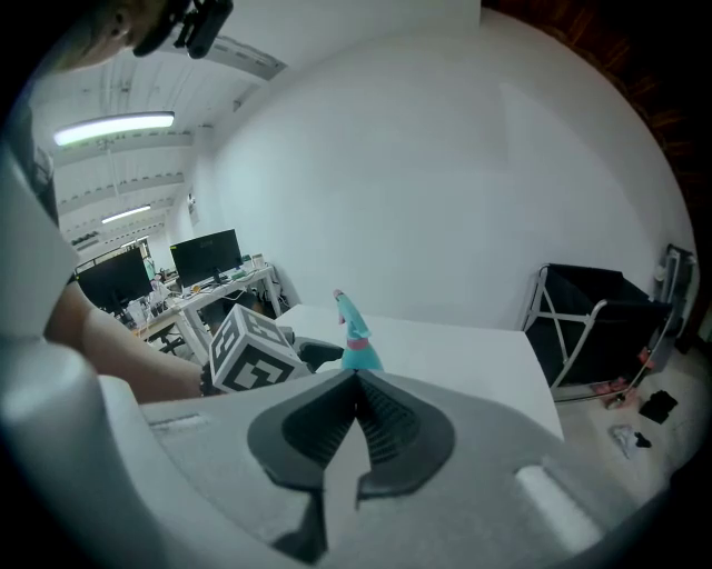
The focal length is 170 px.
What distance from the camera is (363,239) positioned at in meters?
1.18

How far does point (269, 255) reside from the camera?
5.470 feet

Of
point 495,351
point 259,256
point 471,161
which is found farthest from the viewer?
point 259,256

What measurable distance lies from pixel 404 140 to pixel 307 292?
1.48m

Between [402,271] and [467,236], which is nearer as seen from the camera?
[467,236]

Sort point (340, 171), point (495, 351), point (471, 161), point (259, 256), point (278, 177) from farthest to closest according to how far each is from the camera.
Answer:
point (259, 256), point (278, 177), point (340, 171), point (471, 161), point (495, 351)

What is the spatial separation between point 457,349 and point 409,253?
2.646 feet

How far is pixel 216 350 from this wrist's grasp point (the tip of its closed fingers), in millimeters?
143

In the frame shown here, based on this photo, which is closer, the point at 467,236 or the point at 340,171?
the point at 467,236

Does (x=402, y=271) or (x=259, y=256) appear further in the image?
(x=259, y=256)

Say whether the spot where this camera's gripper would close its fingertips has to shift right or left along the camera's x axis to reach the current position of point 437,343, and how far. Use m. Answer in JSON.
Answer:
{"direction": "right", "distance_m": 0.211}

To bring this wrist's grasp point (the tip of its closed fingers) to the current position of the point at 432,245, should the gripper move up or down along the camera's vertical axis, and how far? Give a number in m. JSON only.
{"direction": "up", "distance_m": 0.302}

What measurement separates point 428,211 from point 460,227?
0.21 m

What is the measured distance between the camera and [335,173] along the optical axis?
1059 millimetres

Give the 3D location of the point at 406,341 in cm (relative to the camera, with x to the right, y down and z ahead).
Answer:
(12.8, 15.1, 42.1)

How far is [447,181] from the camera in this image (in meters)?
0.81

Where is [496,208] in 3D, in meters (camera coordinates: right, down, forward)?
(0.787, -0.433, 0.746)

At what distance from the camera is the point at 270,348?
0.439 ft

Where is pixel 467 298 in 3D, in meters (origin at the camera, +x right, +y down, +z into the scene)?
(0.737, 0.093, 1.011)

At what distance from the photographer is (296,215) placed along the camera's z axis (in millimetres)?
1328

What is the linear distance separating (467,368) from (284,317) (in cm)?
60.6

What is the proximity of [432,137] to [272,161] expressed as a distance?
1312 mm

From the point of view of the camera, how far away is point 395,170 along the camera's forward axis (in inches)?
35.53

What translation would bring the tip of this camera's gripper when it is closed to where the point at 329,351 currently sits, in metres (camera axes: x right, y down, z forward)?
(-0.041, 0.061, 0.166)

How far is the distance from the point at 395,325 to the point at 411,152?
98.1 cm

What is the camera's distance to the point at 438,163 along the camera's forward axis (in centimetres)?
78.7

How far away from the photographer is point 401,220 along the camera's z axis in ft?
3.33
